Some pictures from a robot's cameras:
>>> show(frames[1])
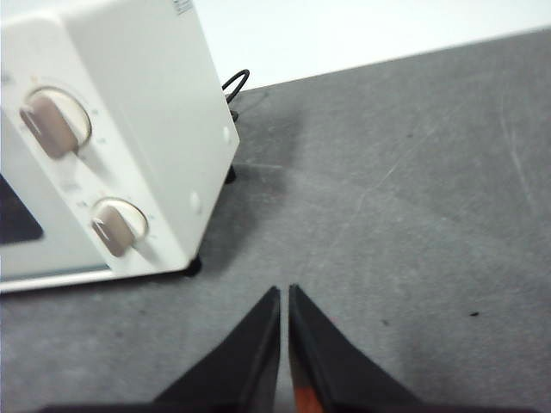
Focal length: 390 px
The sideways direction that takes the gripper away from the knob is right.
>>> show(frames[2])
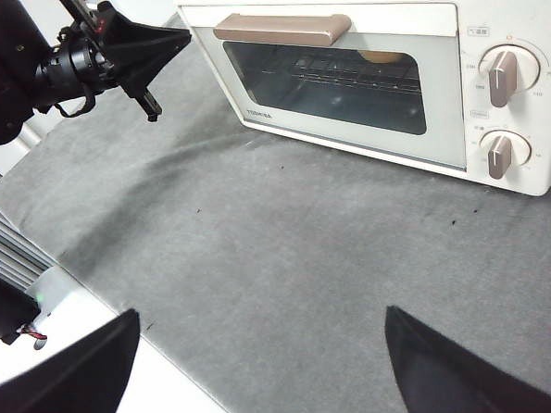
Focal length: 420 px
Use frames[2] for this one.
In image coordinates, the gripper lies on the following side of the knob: left.
